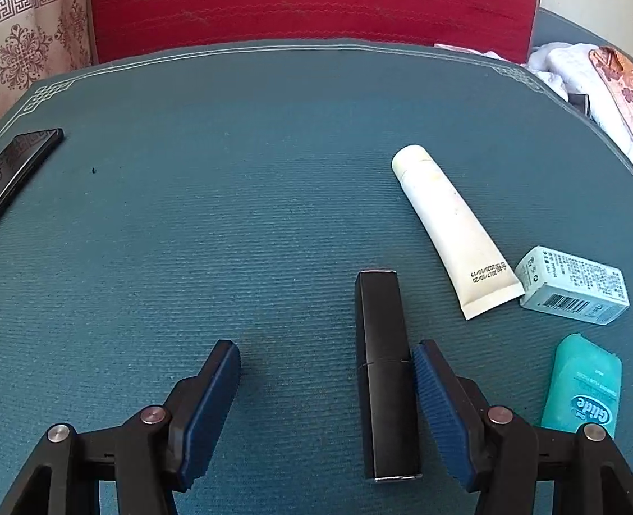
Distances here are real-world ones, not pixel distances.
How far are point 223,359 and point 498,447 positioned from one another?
8.1 centimetres

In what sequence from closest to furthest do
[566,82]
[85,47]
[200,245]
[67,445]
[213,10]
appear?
[67,445], [200,245], [85,47], [213,10], [566,82]

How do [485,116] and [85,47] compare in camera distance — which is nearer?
[485,116]

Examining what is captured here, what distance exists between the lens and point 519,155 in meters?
0.24

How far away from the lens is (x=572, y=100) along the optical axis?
720 mm

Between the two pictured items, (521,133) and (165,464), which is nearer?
(165,464)

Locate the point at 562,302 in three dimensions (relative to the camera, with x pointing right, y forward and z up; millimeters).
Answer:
(118, 135, -22)

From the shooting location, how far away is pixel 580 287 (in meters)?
0.13

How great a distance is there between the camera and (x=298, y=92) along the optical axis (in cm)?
26.8

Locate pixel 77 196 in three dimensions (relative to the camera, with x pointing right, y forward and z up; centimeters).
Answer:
(-14.9, 17.4, 3.8)

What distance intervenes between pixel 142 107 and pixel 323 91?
0.16 m

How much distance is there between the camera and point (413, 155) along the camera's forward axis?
7.32 inches

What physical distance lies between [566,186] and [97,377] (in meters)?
0.32

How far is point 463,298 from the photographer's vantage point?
0.475 ft

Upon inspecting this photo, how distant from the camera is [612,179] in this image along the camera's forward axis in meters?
0.24

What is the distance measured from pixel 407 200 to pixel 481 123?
152mm

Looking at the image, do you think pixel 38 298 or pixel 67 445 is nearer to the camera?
pixel 67 445

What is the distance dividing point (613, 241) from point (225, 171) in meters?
0.27

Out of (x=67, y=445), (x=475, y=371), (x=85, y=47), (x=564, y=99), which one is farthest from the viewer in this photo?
(x=85, y=47)

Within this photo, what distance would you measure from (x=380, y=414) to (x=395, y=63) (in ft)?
1.21

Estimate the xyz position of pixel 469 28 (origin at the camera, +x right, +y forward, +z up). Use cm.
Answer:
(58.7, 101.7, 88.4)

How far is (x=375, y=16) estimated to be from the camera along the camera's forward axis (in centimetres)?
92.4

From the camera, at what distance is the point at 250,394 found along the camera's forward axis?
0.11 metres
